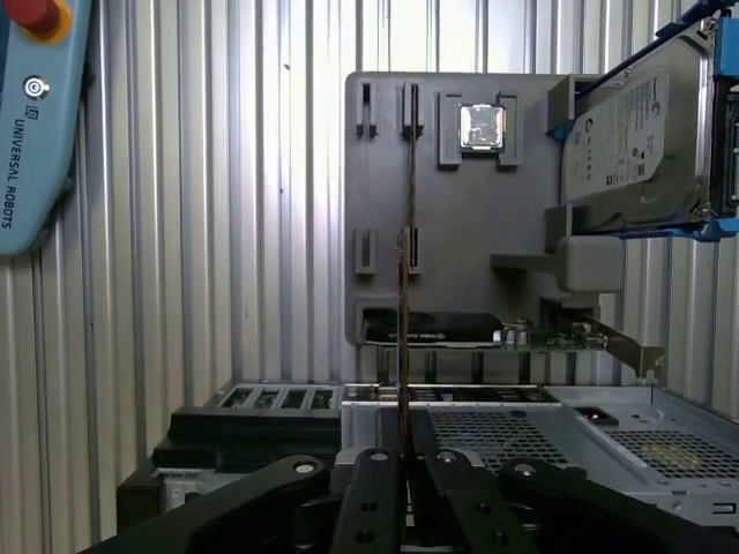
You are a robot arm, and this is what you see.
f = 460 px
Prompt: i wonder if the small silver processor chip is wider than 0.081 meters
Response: no

